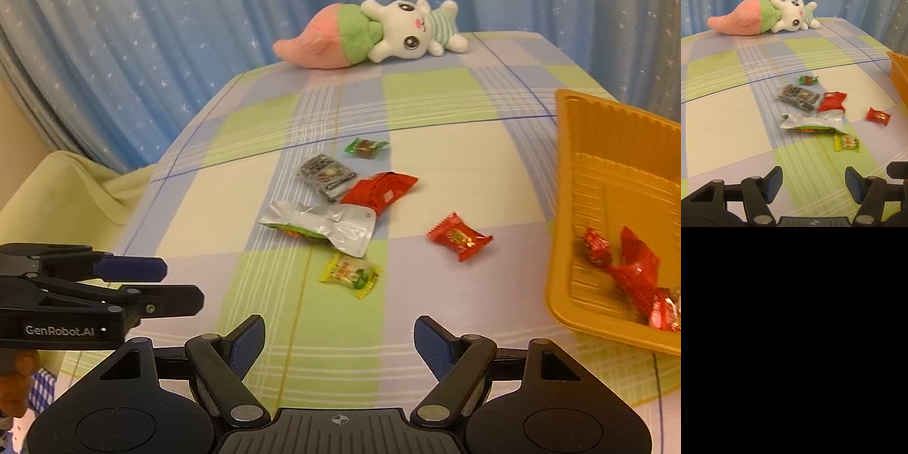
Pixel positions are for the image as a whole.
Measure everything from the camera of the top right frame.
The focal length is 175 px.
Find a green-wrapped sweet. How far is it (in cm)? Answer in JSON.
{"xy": [808, 80], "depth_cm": 36.2}
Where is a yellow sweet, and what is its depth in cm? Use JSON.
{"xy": [847, 143], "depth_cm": 28.3}
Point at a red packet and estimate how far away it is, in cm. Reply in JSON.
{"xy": [832, 102], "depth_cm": 31.6}
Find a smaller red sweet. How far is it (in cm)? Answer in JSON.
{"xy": [878, 116], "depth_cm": 32.1}
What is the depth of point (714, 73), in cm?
35.8
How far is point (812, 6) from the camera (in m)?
0.539
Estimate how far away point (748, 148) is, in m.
0.259
